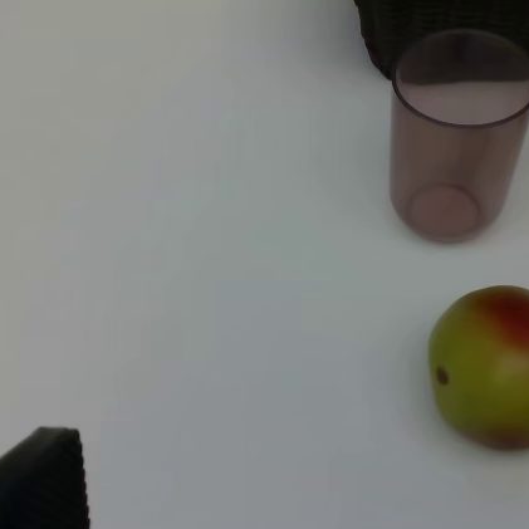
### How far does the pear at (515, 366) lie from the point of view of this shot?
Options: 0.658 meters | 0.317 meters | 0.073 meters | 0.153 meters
0.317 meters

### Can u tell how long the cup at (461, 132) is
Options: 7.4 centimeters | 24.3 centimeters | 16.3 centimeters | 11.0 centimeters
11.0 centimeters

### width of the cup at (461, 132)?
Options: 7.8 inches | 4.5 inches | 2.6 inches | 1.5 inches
2.6 inches

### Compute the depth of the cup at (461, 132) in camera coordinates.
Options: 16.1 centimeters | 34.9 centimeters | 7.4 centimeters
34.9 centimeters

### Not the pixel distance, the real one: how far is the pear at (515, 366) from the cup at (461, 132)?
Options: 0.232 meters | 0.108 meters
0.108 meters

